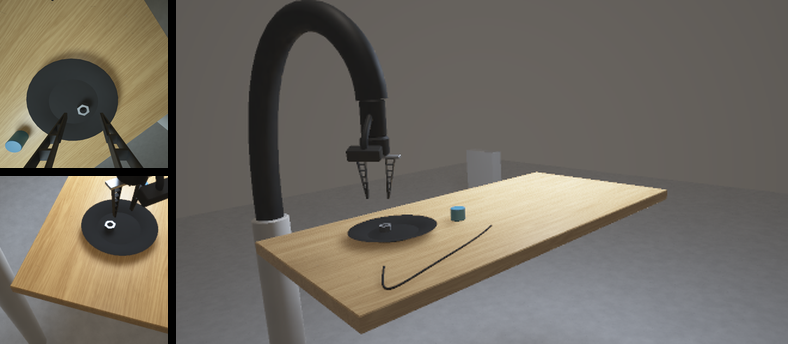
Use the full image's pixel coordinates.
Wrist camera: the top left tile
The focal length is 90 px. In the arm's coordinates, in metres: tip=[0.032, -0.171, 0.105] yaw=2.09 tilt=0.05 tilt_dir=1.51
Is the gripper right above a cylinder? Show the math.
Cylinder: at (16, 141)
Spot straight below the gripper: (82, 91)
Gap right in the picture ≈ -0.151 m
Gap up in the picture ≈ -0.111 m
Picture right, in the arm's axes = (cos(yaw), sin(yaw)) = (cos(2.09), sin(2.09)) = (-0.496, 0.868)
Picture up, in the arm's axes = (-sin(yaw), cos(yaw)) = (-0.868, -0.496)
Move = gap right · picture right + gap up · picture up = -0.151 · (-0.496, 0.868) + (-0.111) · (-0.868, -0.496) = (0.171, -0.076) m
Target = tip + move = (0.032, -0.171) + (0.171, -0.076) = (0.203, -0.247) m
Distance to move = √(0.171² + (-0.076)²) = 0.187 m
Lined up (within 0.02 m)? 0.187 ≥ 0.02, so no
